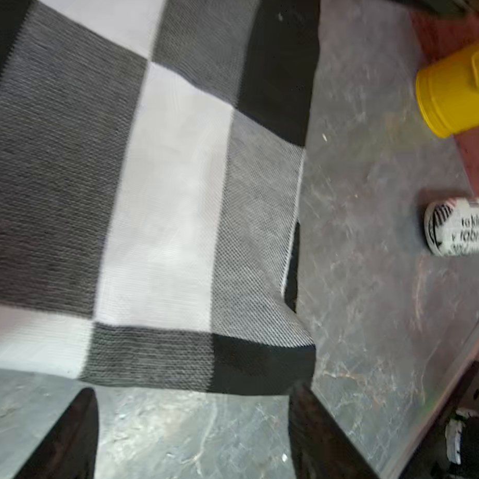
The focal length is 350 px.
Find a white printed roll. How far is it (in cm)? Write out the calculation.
Location: (462, 227)
Edge pixels: (462, 196), (464, 254)
Span in the image = √((464 - 462)² + (254 - 196)²) = 58 px
Physical span ≈ 6.1 cm
Distance from the camera = focal length · physical span / span in the image = 350 · 6.1 / 58 = 36.8 cm
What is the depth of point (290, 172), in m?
0.313
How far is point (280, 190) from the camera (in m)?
0.303
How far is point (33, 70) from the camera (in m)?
0.215
